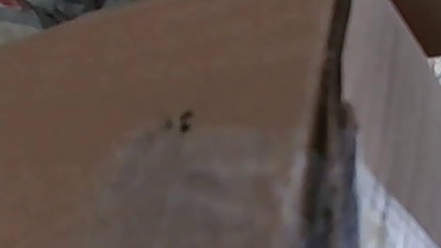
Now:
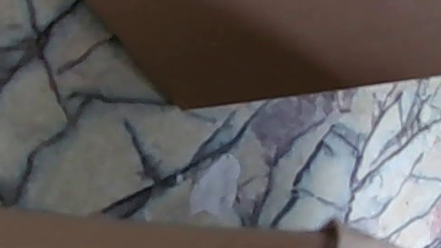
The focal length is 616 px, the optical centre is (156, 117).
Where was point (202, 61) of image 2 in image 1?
hidden
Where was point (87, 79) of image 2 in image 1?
hidden
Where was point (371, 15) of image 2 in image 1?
[395, 1]
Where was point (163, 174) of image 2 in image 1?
hidden
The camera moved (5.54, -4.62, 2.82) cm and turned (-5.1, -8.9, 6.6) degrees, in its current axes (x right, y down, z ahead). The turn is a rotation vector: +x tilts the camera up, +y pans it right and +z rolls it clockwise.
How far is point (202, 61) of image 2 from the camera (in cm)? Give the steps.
Same point in image 1: hidden, so can't triangulate
Estimated depth: about 24.0 cm
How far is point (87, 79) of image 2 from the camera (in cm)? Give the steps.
Same point in image 1: hidden, so can't triangulate
Estimated depth: about 25.7 cm
